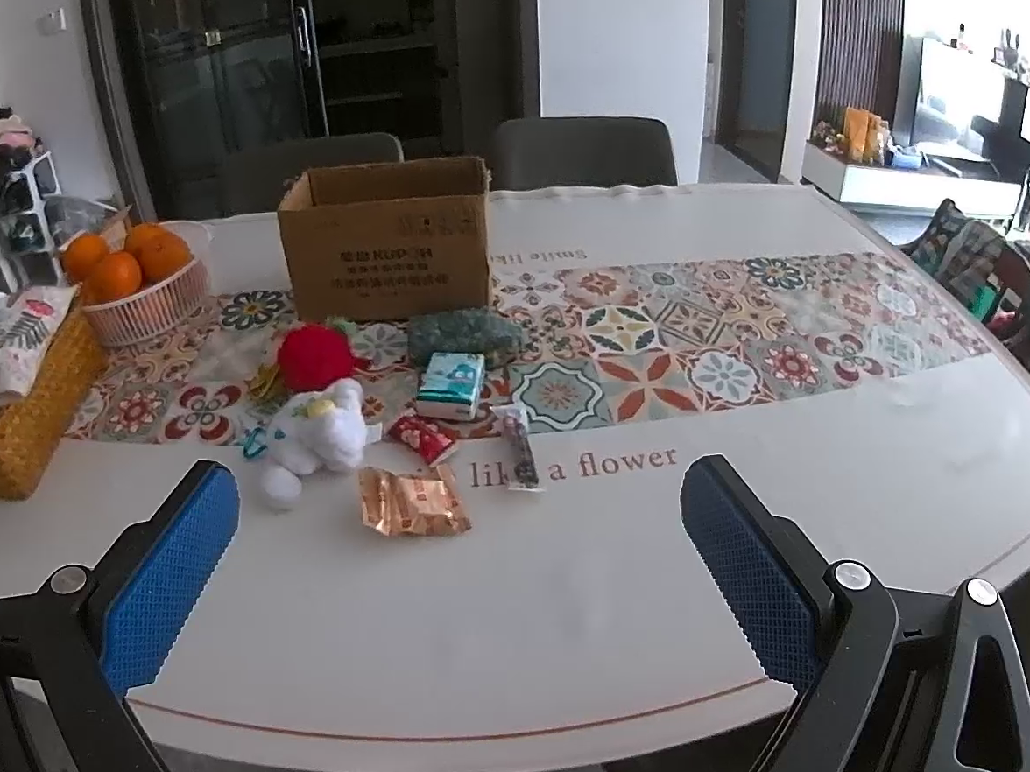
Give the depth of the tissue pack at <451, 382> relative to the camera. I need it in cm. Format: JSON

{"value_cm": 50.6}

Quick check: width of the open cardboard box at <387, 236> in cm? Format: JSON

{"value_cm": 22.9}

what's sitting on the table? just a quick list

cardboard box, basket of oranges, plush toys, small packets, woven container

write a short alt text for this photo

a robot gripper's view of a dining table scattered with small items in a home.

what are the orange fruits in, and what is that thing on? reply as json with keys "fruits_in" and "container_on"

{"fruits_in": "white plastic basket", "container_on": "table"}

